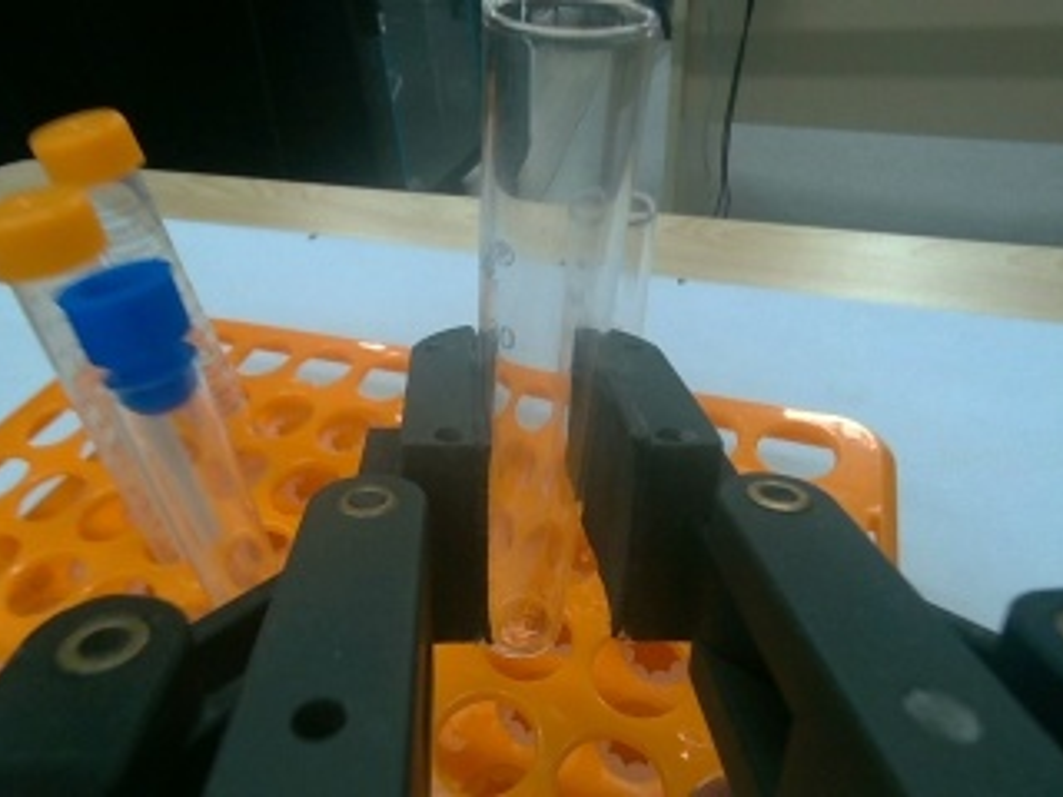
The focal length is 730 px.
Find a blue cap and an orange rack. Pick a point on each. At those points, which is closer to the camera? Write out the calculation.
Blue cap: at (124, 307), depth ≈ 10.0 cm
Orange rack: at (573, 722), depth ≈ 13.0 cm
Comparison: 10.0 < 13.0
Closer: blue cap
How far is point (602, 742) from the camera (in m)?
0.13
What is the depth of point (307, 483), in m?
0.19
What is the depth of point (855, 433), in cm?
17.6
